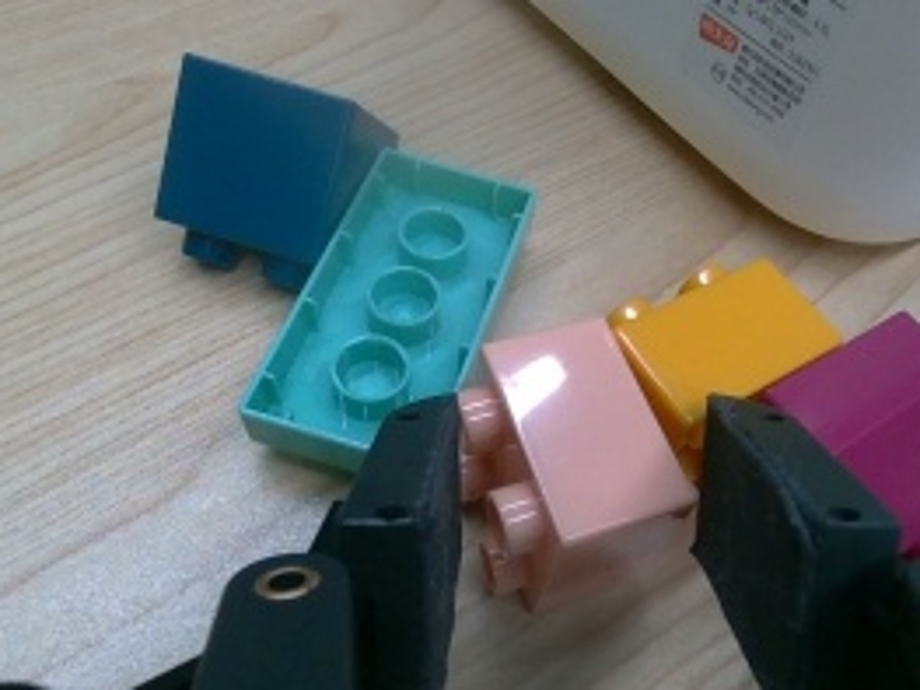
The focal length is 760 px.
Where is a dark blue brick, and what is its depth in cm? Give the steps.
Location: (253, 162)
Edge pixels: (164, 148), (349, 203)
Apparent span = √((349 − 164)² + (203 − 148)²) = 193 px
Actual span ≈ 3.3 cm
Distance from the camera = focal length × actual span ÷ apparent span = 760 × 3.3 ÷ 193 = 13.0 cm
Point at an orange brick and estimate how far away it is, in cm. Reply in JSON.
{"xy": [729, 341], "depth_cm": 11.2}
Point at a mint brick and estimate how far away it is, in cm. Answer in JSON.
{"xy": [397, 302], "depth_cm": 13.8}
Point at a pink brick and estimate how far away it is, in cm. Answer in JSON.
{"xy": [589, 446], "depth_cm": 9.0}
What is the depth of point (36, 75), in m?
0.168
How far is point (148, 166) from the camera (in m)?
0.158
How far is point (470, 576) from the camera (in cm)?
12.2
